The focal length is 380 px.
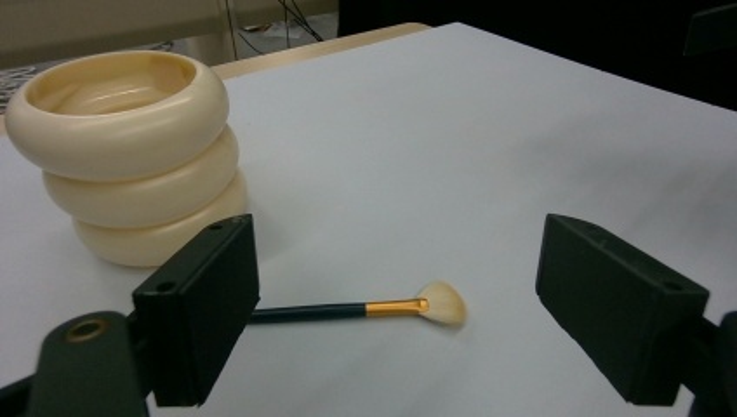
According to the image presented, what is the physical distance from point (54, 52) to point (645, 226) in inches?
64.42

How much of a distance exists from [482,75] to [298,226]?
35.7 cm

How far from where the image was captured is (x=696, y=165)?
1.150 feet

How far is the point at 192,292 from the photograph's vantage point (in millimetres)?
62

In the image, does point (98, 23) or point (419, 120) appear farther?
point (98, 23)

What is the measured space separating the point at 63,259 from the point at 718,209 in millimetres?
479

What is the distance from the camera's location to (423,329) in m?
0.210

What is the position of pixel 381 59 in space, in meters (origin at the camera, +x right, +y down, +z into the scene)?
(0.017, -0.202, 0.511)

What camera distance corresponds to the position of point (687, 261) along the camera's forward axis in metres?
0.261

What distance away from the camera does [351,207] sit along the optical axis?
282 mm

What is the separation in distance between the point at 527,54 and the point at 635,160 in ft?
0.931

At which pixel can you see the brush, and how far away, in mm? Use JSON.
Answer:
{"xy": [364, 308], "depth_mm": 209}

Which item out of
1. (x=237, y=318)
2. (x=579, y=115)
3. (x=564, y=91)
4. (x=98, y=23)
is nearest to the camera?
(x=237, y=318)

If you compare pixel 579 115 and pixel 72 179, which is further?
pixel 579 115

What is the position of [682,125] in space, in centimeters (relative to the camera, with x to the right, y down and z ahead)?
(34.4, -9.1, 41.1)

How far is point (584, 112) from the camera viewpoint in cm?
42.6

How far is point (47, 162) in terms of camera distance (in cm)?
17.4

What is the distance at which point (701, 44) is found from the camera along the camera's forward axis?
23.3 cm
